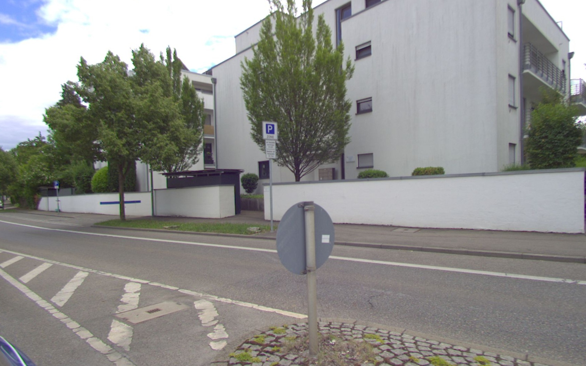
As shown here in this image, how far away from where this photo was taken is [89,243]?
1120cm

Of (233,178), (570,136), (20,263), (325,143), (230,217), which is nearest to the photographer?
(20,263)

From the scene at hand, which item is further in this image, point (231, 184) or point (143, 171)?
point (143, 171)

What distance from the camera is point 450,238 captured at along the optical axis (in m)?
8.68

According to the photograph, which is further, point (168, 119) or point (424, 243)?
point (168, 119)

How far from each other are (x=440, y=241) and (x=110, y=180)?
29.0m

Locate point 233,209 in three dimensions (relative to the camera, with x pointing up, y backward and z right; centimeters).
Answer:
(-136, -1819, -313)

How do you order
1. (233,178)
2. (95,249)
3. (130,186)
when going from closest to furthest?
(95,249), (233,178), (130,186)

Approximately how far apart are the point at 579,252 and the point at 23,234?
1969cm

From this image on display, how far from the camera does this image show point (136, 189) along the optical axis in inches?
1289

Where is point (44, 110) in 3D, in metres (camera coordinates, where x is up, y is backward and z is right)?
(3.47, -17.20, -12.18)

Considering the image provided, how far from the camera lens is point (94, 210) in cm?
2867

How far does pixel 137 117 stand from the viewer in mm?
16734

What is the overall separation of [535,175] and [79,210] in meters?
34.0

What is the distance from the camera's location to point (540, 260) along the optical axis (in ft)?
21.1

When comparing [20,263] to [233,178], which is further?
[233,178]

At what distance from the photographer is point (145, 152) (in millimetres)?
17125

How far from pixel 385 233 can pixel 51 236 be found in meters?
13.3

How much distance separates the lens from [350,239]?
9.43 metres

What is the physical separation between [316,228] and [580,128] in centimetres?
880

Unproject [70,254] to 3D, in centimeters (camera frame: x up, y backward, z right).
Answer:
(-181, -901, -576)

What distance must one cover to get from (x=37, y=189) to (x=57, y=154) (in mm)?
4906

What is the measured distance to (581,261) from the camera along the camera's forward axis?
6.22 m
